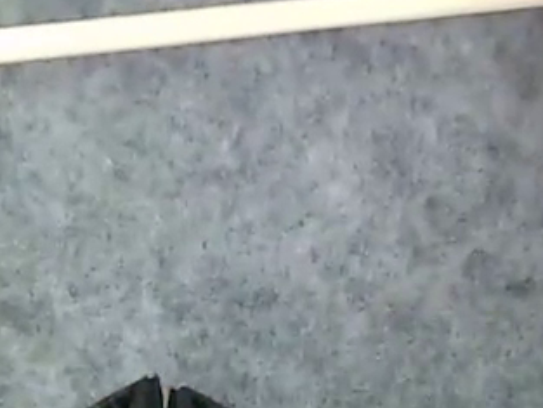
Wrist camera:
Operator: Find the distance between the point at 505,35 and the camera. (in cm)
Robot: Around 15.6 centimetres.
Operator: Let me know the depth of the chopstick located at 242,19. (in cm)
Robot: Around 14.6 centimetres.
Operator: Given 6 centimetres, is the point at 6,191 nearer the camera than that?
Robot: No.
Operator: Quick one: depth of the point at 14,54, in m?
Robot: Around 0.139 metres.
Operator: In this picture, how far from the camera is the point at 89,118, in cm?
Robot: Around 14.3 centimetres.
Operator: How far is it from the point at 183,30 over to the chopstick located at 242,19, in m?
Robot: Around 0.011 metres.
